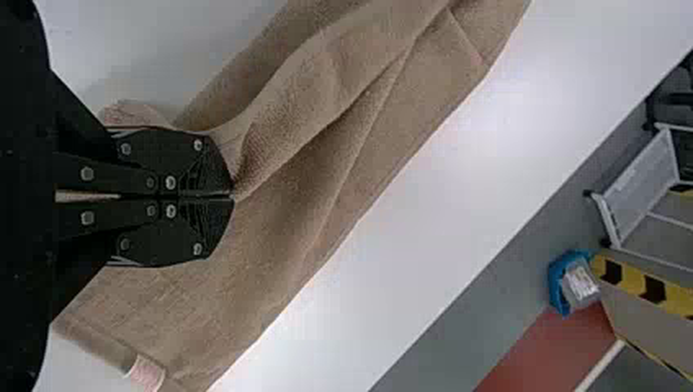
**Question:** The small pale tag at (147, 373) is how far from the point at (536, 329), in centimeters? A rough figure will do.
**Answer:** 209 centimetres

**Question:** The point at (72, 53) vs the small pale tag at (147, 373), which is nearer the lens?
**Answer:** the point at (72, 53)

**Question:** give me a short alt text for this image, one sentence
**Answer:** Black robot gripper holding a fold of brown cloth over a white table.

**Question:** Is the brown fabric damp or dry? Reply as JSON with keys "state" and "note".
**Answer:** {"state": null, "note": "can't tell from the photo whether the fabric is damp or dry"}

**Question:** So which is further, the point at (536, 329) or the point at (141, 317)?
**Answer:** the point at (536, 329)

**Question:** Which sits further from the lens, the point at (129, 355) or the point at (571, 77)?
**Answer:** the point at (571, 77)

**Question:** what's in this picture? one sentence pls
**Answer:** A wrist-camera view of a black gripper pinching a brown towel-like cloth on a white surface, with a grey and red floor, yellow-and-black striped markings and a blue item with something clear or whitish in it off to the right.

